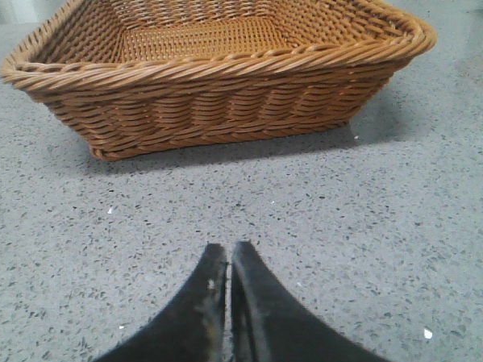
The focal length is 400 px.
Before grasping the brown wicker basket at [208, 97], what lateral and vertical alignment move is needed? Answer: Left: 0.007 m / up: 0.037 m
